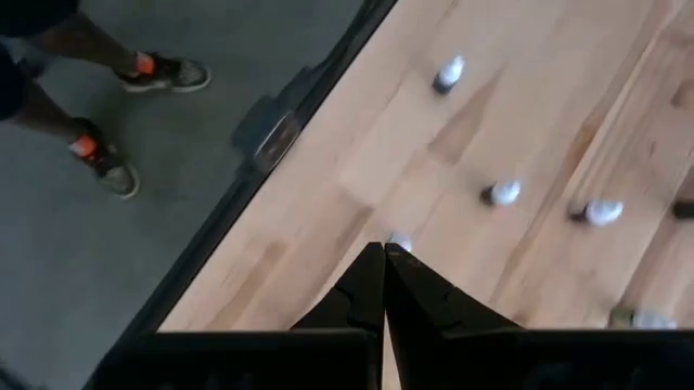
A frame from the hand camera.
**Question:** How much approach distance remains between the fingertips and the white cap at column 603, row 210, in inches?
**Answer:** 6.4 inches ahead.

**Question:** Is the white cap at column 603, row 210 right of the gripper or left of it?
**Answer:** Right, that's it.

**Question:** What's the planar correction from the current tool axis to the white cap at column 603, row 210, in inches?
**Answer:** Move 7.5 inches to the right and 2.1 inches down.

